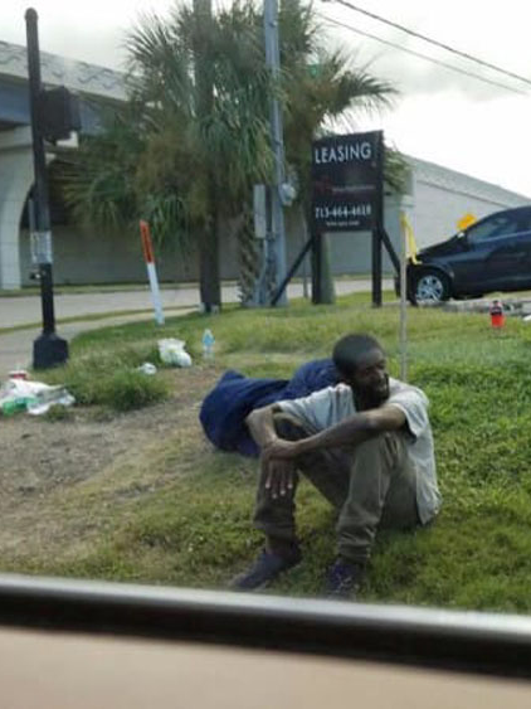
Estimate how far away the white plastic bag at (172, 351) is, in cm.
814.1
